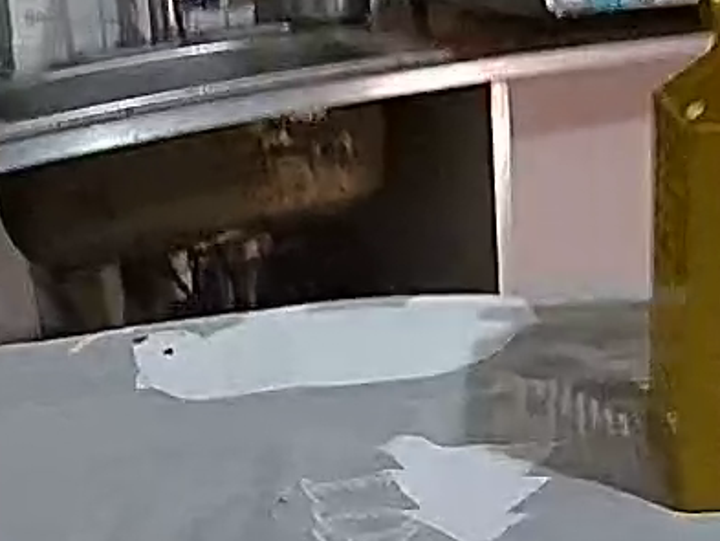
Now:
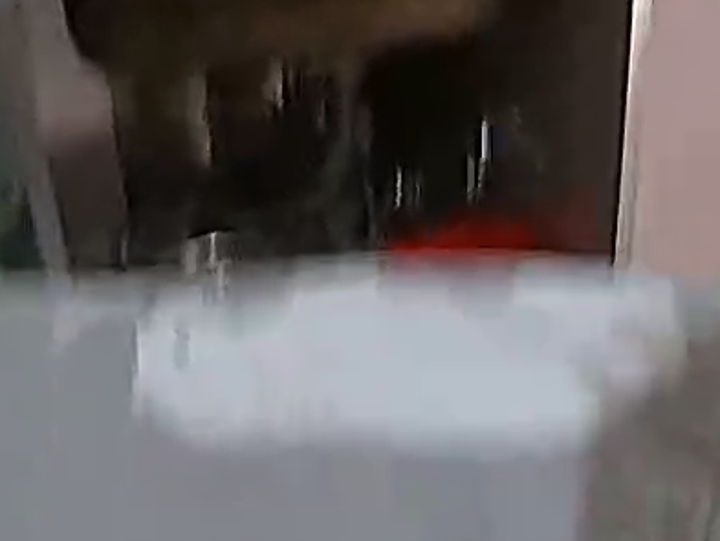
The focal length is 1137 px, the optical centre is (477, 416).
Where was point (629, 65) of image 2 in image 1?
[496, 217]
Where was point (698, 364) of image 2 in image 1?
[549, 322]
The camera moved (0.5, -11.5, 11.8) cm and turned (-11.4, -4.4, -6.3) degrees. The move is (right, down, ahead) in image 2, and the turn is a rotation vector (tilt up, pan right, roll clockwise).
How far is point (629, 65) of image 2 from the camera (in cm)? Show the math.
Same point in image 1: (496, 217)
Lens distortion: too large to triangulate
Estimated depth ~ 106.8 cm
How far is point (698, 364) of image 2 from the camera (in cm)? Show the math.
Same point in image 1: (549, 322)
Lens distortion: small
With the camera's turn undone = (549, 322) rotated by (11.4, 4.4, 6.3) degrees = (665, 100)
Shift in y = 100 - 364 = -264 px
Pixels from centre = 100 - 416 = -316 px
Depth = (focal length * move down - pixels from centre * move ahead) / shift = (1137 * (-11.5) - (-316) * 11.8) / (-264) = (-13075.5 - (-3728.8)) / (-264) = -9346.7 / (-264) = 35.4 cm
